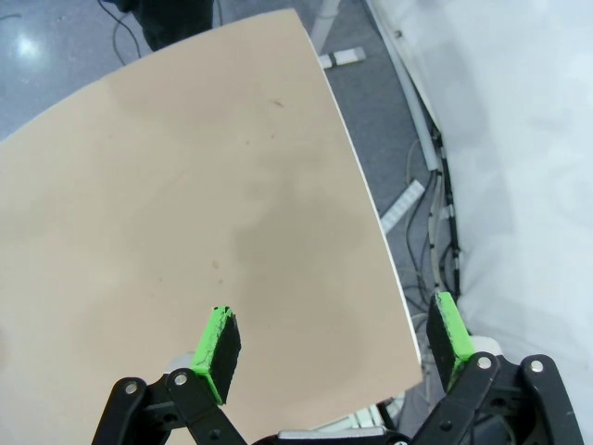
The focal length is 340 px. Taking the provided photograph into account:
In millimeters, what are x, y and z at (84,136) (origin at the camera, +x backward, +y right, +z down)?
(-384, -291, -127)

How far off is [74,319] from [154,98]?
13.03 inches

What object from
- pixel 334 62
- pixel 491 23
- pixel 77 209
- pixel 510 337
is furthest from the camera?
pixel 334 62

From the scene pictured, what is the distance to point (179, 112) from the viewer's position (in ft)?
1.311

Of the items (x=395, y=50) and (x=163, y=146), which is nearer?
(x=163, y=146)

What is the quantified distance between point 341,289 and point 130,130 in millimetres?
353

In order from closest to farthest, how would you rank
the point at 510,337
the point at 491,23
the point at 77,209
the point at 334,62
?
the point at 77,209
the point at 491,23
the point at 510,337
the point at 334,62

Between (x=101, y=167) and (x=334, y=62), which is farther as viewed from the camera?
(x=334, y=62)

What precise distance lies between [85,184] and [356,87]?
3.744 ft

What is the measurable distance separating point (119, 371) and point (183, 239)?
225mm

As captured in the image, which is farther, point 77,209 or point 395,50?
point 395,50

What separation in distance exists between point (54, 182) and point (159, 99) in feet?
0.630

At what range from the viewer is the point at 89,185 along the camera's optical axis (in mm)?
390

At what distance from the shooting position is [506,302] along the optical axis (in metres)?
1.053

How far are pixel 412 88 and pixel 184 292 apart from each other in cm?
122.0

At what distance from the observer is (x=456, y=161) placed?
1147mm

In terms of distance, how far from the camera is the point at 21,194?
0.375m

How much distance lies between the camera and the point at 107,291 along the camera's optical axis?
1.322 ft

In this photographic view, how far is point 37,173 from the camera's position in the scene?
37.7 centimetres

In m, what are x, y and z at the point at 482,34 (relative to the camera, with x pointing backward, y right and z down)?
(-0.789, 0.563, -0.591)

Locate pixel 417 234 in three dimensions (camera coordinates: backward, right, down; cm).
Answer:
(-127.8, 47.9, 1.9)

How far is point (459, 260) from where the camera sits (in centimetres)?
131.7

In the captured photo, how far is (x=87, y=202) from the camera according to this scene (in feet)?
1.284
